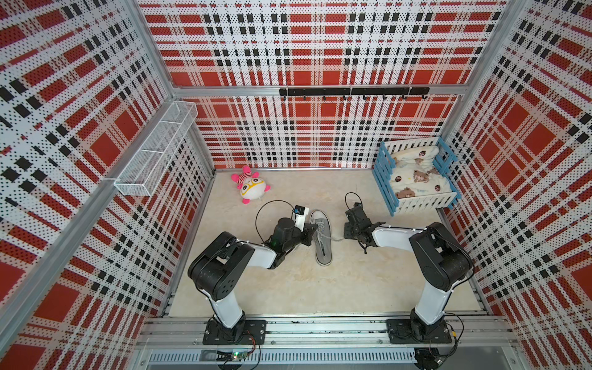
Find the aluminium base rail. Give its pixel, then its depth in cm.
(290, 345), 73.7 cm
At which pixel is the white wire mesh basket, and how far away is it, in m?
(141, 178), 0.694 m
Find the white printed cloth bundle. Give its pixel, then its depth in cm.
(413, 173), 106.4 cm
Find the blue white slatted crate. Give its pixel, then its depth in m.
(412, 175), 1.058 m
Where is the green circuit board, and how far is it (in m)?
(234, 355), 0.702 m
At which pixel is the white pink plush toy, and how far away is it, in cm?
(252, 186), 106.5 cm
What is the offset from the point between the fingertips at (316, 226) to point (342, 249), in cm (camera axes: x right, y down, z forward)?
11.0, 10.3, 2.7
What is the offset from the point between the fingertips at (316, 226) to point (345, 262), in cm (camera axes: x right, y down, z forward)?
11.5, 14.4, -1.2
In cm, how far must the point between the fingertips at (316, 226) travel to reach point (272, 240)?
22.7
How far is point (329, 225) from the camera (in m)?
0.986
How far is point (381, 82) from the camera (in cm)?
91.1
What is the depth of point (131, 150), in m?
0.705
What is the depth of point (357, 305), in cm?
81.2
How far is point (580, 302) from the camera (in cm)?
56.2
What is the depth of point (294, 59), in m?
0.837
